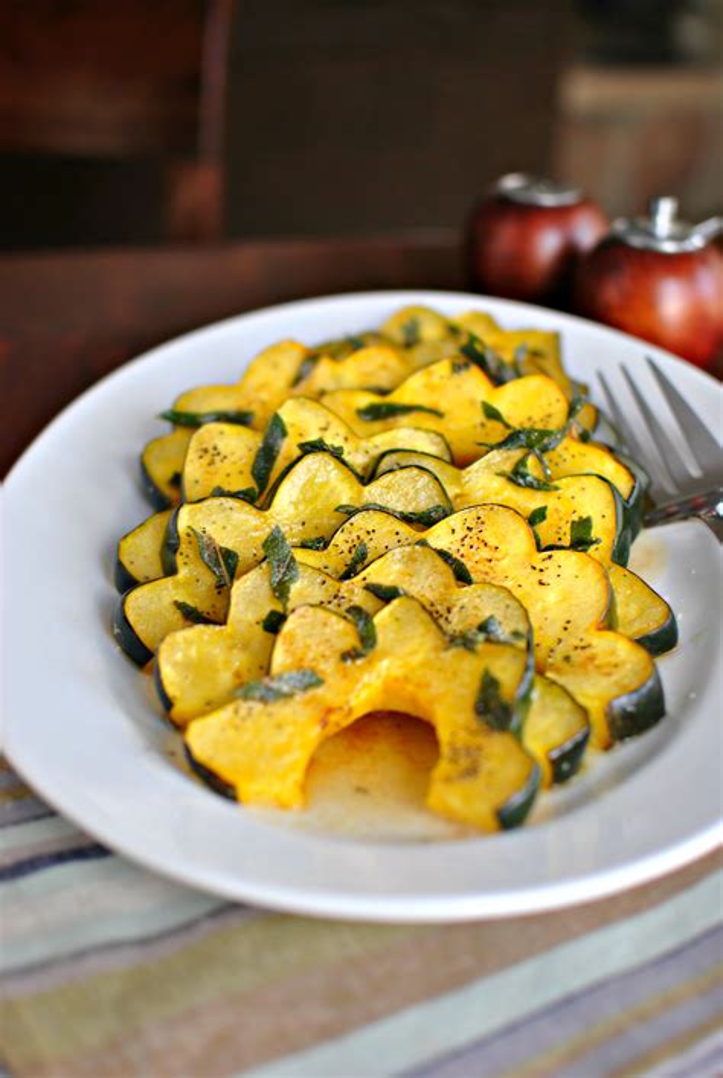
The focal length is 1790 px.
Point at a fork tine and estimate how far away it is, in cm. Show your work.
Position in the image: (633, 442)
Edges: (597, 372), (664, 497)
Size in pixels = √((664 − 597)² + (497 − 372)²) = 142 px
Real size ≈ 5.2 cm
Depth = focal length × real size / size in pixels = 1790 × 5.2 / 142 = 65.5 cm
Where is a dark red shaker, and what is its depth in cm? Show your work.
Position in the image: (531, 238)
Edges: (472, 284), (584, 197)
Size in pixels = √((584 − 472)² + (284 − 197)²) = 142 px
Real size ≈ 6.0 cm
Depth = focal length × real size / size in pixels = 1790 × 6.0 / 142 = 75.6 cm
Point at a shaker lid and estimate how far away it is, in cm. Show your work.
Position in the image: (536, 189)
Edges: (494, 185), (581, 197)
Size in pixels = √((581 − 494)² + (197 − 185)²) = 88 px
Real size ≈ 3.7 cm
Depth = focal length × real size / size in pixels = 1790 × 3.7 / 88 = 75.3 cm
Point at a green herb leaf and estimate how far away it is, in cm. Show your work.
Position in the image: (400, 516)
Edges: (336, 506), (447, 516)
Size in pixels = √((447 − 336)² + (516 − 506)²) = 111 px
Real size ≈ 3.5 cm
Depth = focal length × real size / size in pixels = 1790 × 3.5 / 111 = 56.4 cm
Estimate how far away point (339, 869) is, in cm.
46.7
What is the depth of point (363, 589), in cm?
52.3
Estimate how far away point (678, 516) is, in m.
0.614
